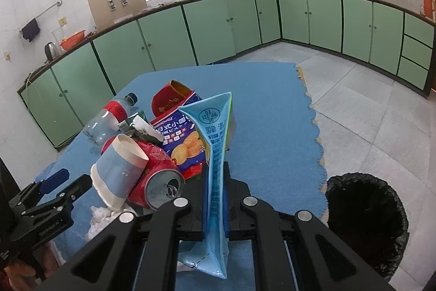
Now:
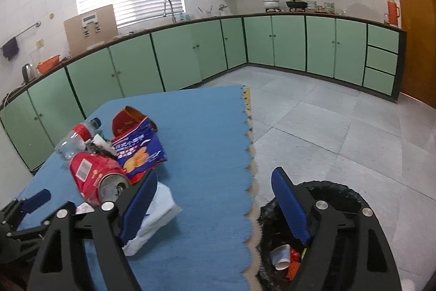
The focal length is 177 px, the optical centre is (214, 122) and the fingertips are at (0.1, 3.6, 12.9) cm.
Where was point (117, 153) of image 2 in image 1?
[162, 139]
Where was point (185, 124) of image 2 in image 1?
[238, 103]
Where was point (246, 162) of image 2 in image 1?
[315, 154]
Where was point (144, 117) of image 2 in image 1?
[191, 93]
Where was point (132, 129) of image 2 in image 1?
[177, 106]
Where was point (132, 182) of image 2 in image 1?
[186, 178]
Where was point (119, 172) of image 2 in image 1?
[171, 167]
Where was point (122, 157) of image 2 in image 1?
[167, 143]
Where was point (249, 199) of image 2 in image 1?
[323, 200]
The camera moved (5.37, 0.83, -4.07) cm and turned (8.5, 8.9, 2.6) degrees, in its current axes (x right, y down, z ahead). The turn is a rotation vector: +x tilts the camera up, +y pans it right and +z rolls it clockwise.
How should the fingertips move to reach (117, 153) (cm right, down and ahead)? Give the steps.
Same point in image 1: (162, 139)
Lens distortion: too large to triangulate
Depth ≈ 25.6 cm
Right of the camera ≈ -16.1 cm
Down from the camera ≈ 5.1 cm
Offset = (right, down, depth) − fingertips = (-16.1, 5.1, 25.6) − (0.1, 3.6, 12.9) = (-16.2, 1.5, 12.7) cm
Between the fingers? no
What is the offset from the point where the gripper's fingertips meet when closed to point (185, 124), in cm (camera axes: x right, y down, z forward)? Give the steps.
Same point in image 1: (238, 103)
Lens distortion: small
Corrected for the turn = (238, 103) rotated by (-8.5, -8.9, -2.6) degrees = (210, 129)
Shift in x = 210 − 185 = 25 px
Pixels from centre = 210 − 214 = -4 px
Depth = (focal length × move right − pixels from centre × move ahead) ÷ shift = (177 × 5.37 − (-4) × (-4.07)) ÷ 25 = (950.49 − 16.28) ÷ 25 = 934.21 ÷ 25 = 37.4 cm
Right of the camera ≈ -6.3 cm
Down from the camera ≈ 0.4 cm
Offset = (right, down, depth) − fingertips = (-6.3, 0.4, 37.4) − (0.1, 3.6, 12.9) = (-6.4, -3.2, 24.5) cm
Between the fingers? no
